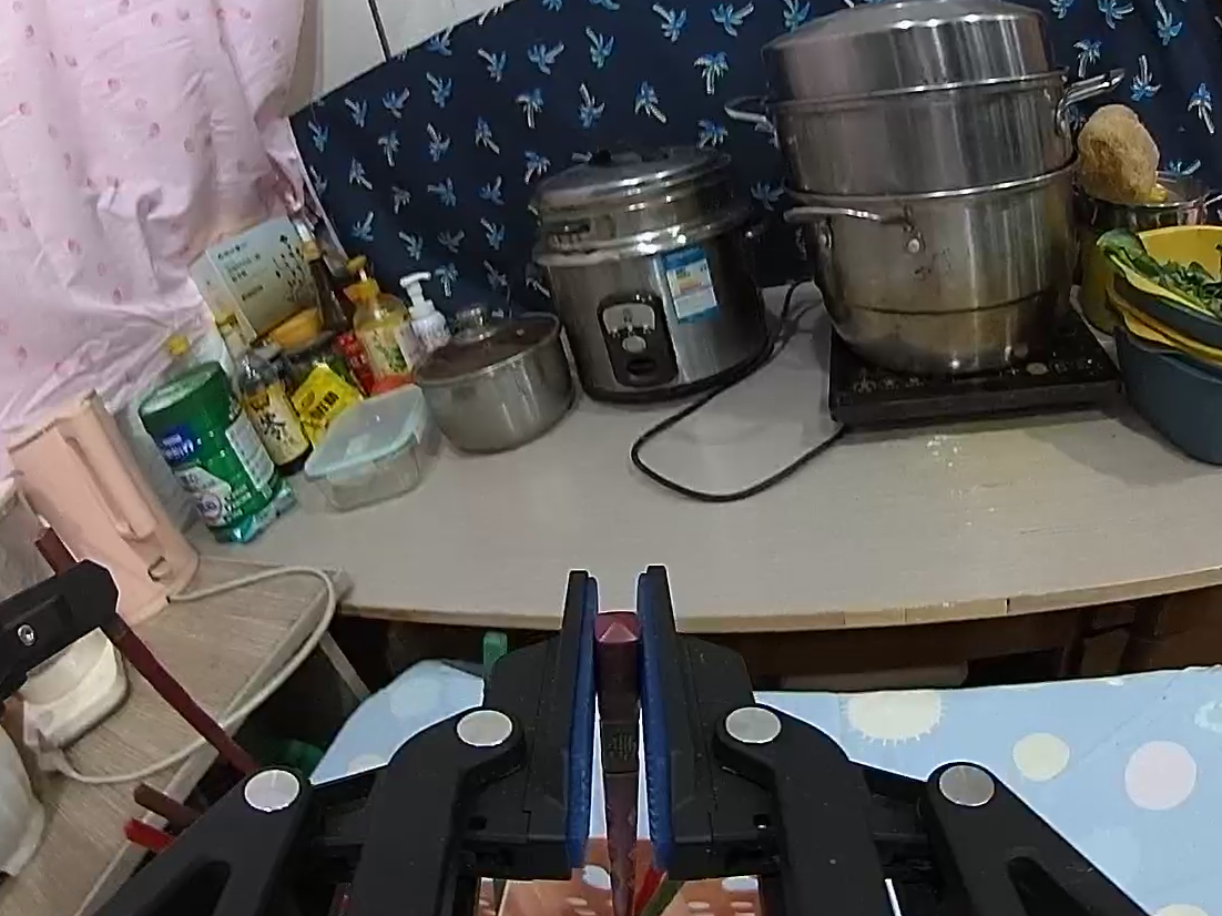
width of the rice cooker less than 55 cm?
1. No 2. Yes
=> 2
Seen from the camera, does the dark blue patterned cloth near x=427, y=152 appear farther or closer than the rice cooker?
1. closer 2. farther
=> 2
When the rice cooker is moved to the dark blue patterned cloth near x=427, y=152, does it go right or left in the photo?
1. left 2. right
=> 1
